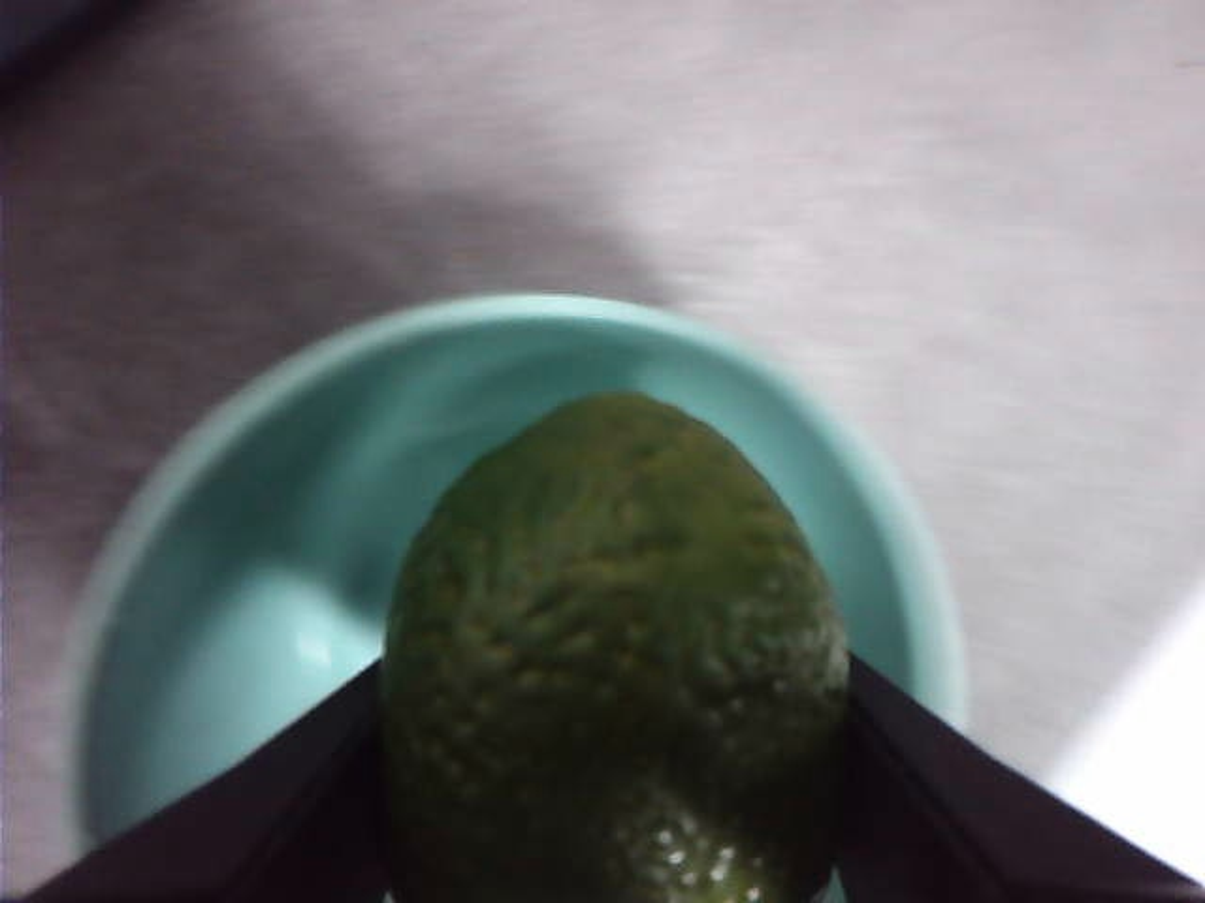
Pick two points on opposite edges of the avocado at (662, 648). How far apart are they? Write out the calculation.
Actual size ~ 4.9 cm
Opposite edges: (385, 648), (846, 648)
Size in the image = 846 - 385 = 461 px
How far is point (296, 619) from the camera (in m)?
0.147
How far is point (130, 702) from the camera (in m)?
0.121
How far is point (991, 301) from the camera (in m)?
0.202
